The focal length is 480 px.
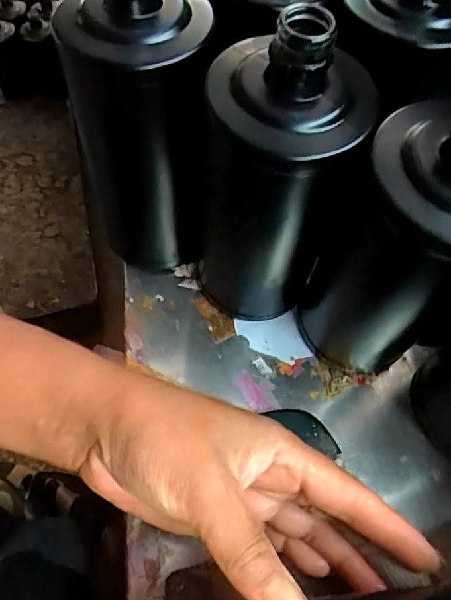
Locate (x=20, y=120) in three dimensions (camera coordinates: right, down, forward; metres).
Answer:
(-0.465, -0.408, 1.094)

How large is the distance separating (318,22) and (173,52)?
2.81 inches

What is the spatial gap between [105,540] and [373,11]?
0.373 metres

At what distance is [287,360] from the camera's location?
338 millimetres

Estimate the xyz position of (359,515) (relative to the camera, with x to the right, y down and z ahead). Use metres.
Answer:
(0.058, 0.093, 0.209)

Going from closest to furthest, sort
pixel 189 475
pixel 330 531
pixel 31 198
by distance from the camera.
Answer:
pixel 189 475 < pixel 330 531 < pixel 31 198

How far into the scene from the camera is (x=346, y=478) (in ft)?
0.702

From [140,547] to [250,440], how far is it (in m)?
0.113

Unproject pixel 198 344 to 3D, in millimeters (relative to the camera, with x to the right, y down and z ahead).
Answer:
(-19, 31, 340)

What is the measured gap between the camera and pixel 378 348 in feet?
1.003

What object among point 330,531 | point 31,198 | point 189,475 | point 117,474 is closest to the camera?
point 189,475

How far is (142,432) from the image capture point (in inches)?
7.65

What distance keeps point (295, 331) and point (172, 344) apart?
0.088 metres

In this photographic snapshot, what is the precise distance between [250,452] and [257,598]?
0.053 meters

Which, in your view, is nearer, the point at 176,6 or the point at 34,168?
the point at 176,6

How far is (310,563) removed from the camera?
0.230 m

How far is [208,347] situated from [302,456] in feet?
0.452

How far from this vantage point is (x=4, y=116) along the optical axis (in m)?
1.113

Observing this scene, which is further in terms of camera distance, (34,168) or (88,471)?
(34,168)

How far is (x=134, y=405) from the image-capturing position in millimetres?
203

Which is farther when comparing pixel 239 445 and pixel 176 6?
pixel 176 6

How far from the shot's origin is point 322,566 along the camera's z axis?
8.97 inches

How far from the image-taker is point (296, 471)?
0.211 m
